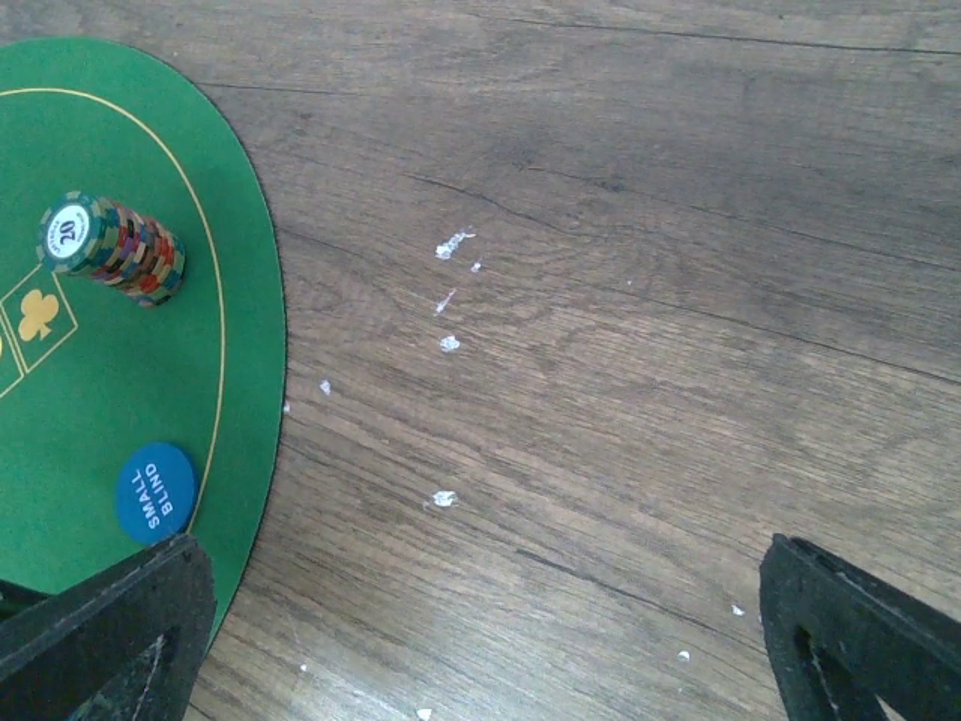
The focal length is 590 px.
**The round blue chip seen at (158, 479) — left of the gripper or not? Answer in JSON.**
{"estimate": true}

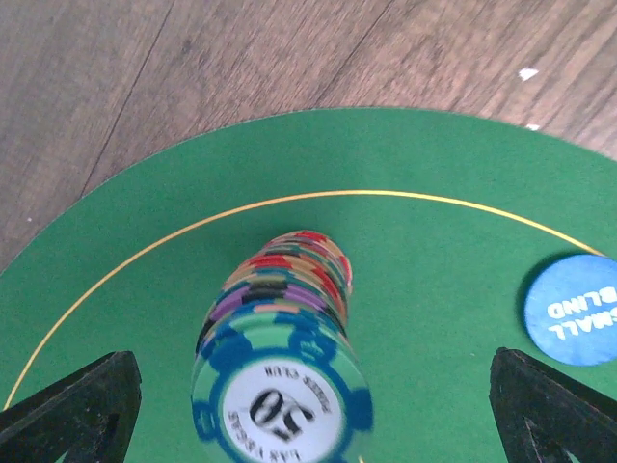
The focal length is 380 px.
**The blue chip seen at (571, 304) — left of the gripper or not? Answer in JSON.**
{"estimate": false}

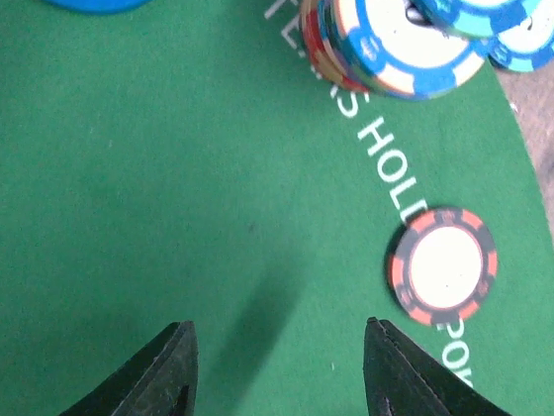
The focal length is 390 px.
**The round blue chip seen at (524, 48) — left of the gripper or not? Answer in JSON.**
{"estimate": false}

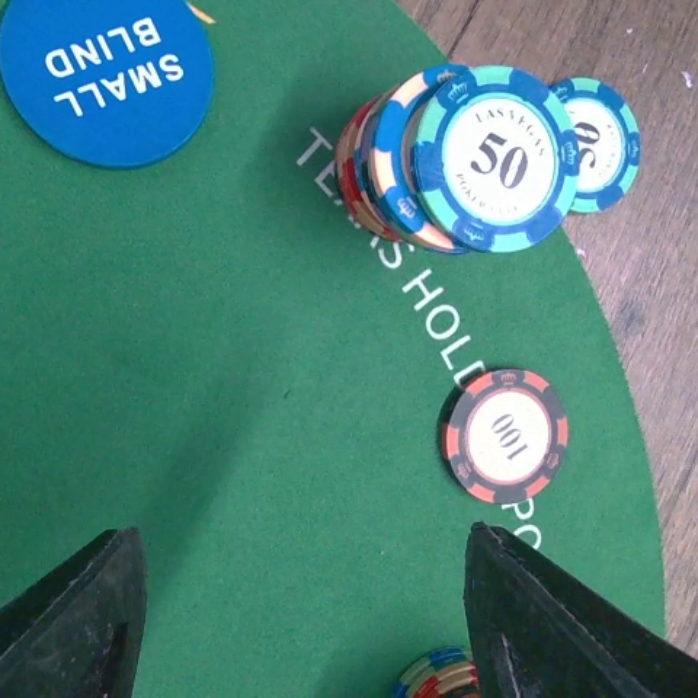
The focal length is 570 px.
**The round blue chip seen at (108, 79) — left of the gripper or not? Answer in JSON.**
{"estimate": true}

